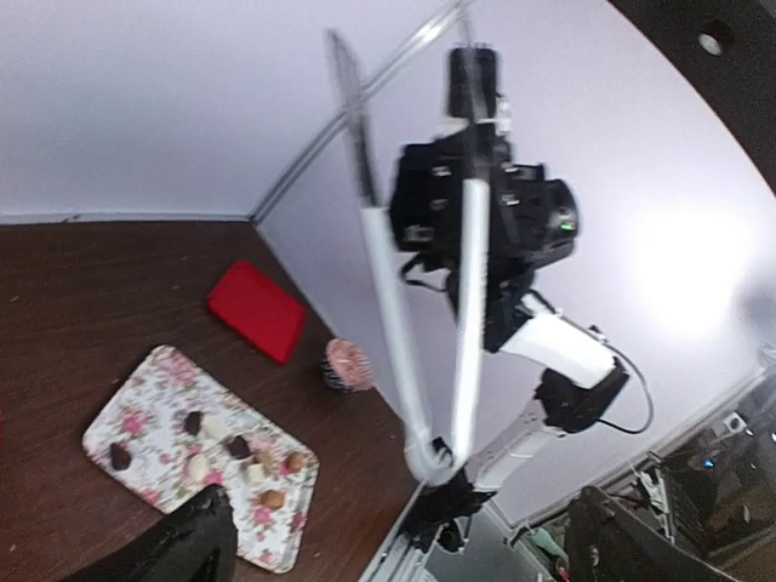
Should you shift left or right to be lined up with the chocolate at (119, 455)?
Left for the chocolate at (119, 455).
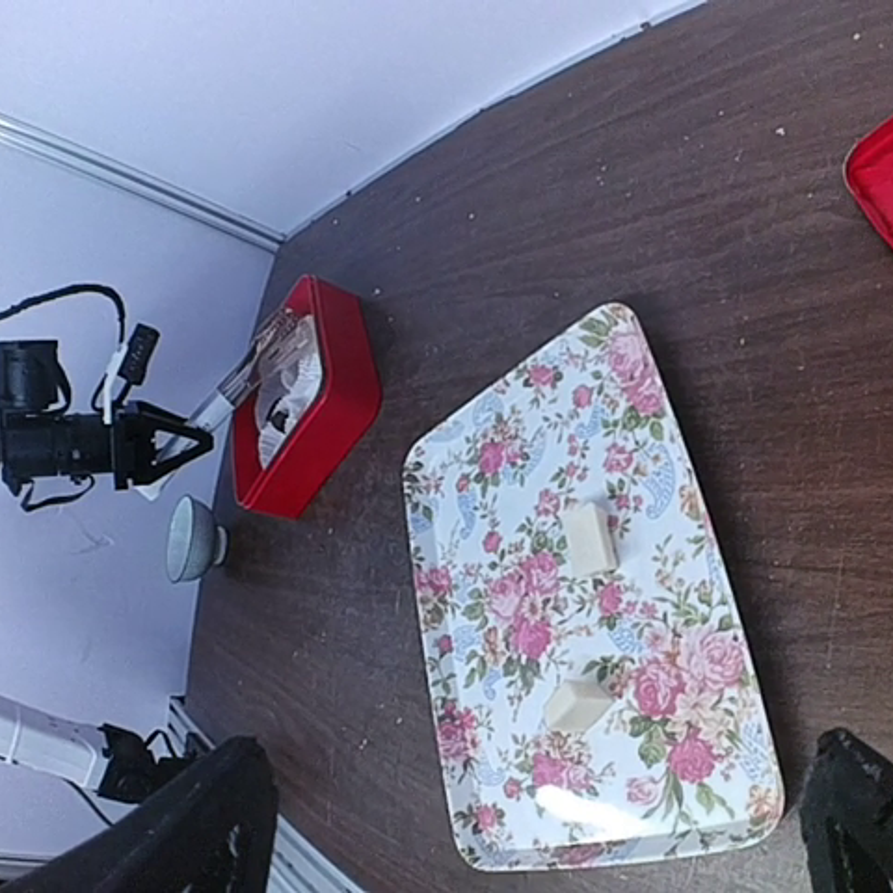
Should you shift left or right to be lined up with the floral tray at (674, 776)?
Right for the floral tray at (674, 776).
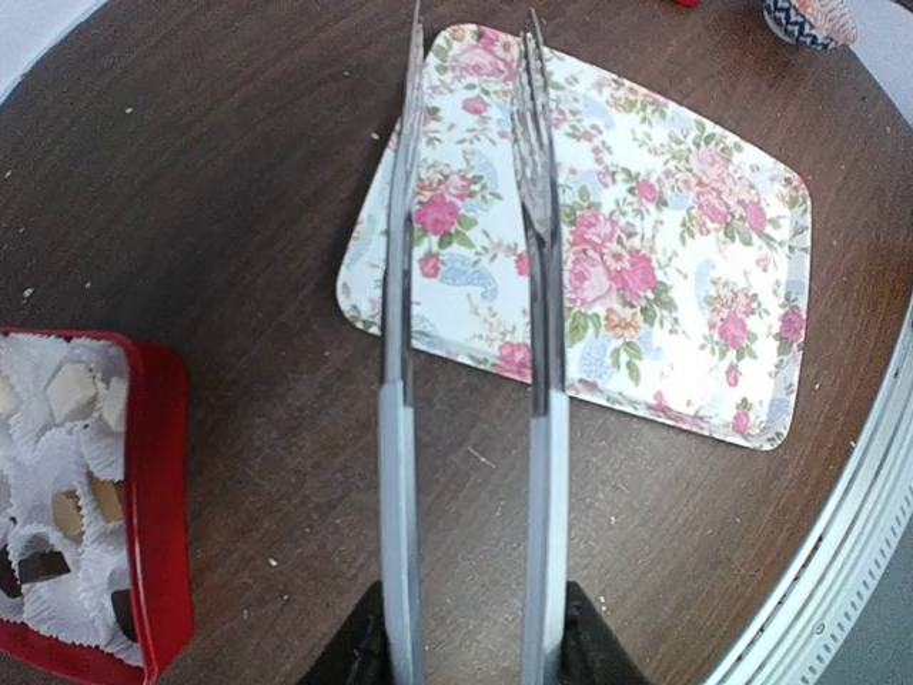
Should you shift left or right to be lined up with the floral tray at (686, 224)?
Right for the floral tray at (686, 224).
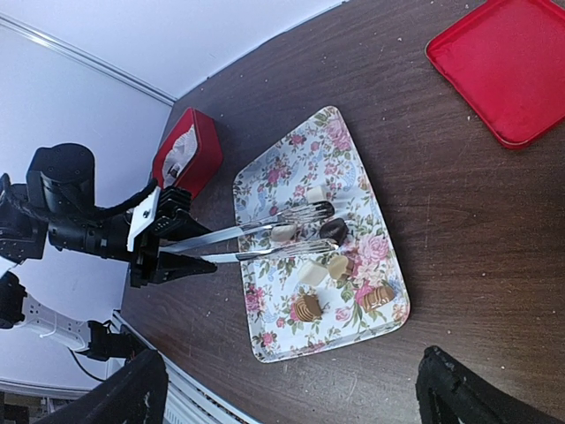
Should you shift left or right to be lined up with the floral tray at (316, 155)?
Right for the floral tray at (316, 155).
